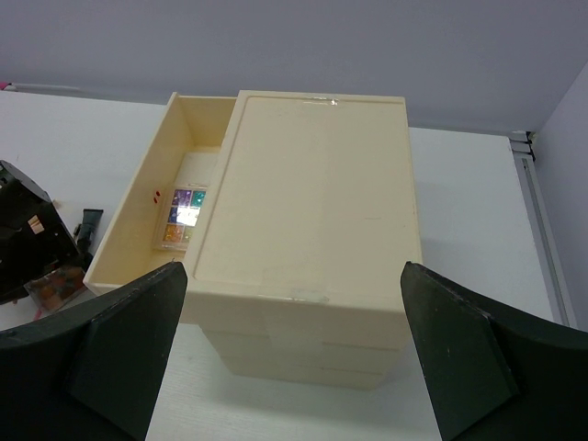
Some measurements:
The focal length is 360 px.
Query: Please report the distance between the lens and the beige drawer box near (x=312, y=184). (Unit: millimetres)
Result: 296
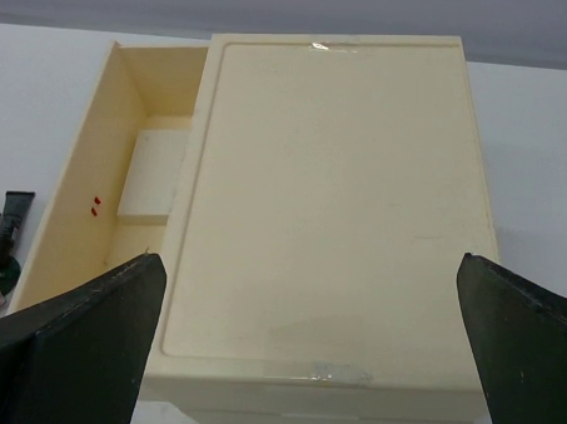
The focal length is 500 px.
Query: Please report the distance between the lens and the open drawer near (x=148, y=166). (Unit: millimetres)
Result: 350
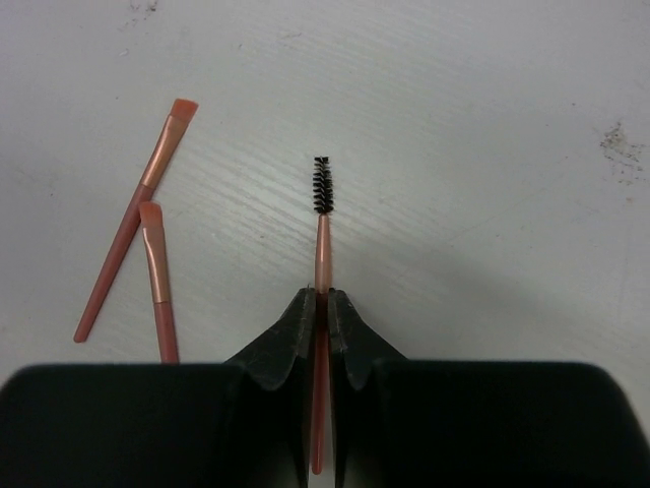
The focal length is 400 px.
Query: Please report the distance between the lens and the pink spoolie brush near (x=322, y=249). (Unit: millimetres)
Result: 151
